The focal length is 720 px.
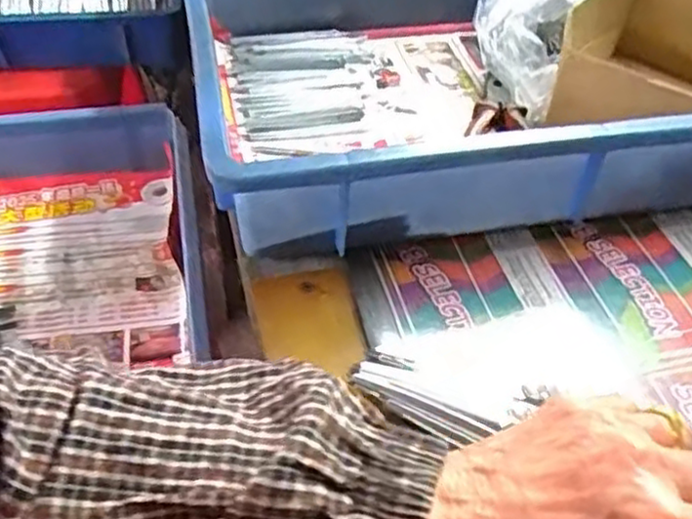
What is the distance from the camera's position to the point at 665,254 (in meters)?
0.451

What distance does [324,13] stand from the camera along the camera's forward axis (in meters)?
0.630

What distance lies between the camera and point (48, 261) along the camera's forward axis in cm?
64.4

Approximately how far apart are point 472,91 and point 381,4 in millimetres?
134

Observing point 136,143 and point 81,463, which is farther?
point 136,143

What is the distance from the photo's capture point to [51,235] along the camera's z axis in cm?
66.9

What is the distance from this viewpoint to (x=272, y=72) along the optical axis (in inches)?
22.03

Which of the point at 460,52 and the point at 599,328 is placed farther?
the point at 460,52

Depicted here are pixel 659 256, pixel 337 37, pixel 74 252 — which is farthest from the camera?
pixel 74 252

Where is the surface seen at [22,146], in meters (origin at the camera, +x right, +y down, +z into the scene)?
(-0.310, -0.108, 0.695)

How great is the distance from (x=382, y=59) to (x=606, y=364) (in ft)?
1.038

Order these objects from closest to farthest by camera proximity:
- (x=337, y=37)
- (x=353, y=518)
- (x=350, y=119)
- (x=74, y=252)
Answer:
(x=353, y=518)
(x=350, y=119)
(x=337, y=37)
(x=74, y=252)

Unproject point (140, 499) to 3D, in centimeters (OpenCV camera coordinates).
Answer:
(-7.1, 8.3, 24.9)

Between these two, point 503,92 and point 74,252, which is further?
point 74,252

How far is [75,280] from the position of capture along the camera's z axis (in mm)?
631

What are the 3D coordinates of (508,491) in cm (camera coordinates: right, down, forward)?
(5.5, 7.8, 24.3)

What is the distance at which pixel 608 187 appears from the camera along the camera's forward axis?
1.435ft

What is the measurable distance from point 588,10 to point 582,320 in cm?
24.7

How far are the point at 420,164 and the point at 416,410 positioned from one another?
0.424ft

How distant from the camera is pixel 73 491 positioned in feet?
0.812

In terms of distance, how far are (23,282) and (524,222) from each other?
1.416ft

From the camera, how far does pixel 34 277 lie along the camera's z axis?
24.86 inches

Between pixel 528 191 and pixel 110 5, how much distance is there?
65.2 centimetres
